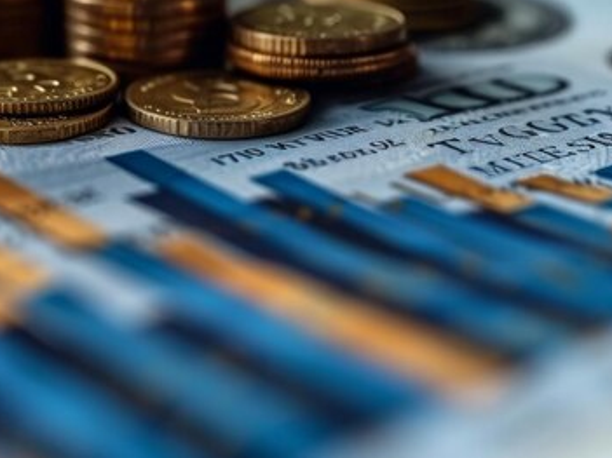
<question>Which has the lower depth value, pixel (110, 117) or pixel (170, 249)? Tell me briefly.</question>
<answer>The nearer one is pixel (170, 249).</answer>
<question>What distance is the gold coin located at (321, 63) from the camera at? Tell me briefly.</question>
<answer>About 267 mm from the camera.</answer>
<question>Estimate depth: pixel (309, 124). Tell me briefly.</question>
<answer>The camera is 257 mm from pixel (309, 124).</answer>
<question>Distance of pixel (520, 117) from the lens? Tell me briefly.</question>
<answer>Maybe 260 mm.</answer>
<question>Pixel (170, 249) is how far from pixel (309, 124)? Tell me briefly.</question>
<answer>47 mm or so.</answer>
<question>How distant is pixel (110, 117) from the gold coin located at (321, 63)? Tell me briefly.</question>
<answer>It comes to 31 mm.</answer>
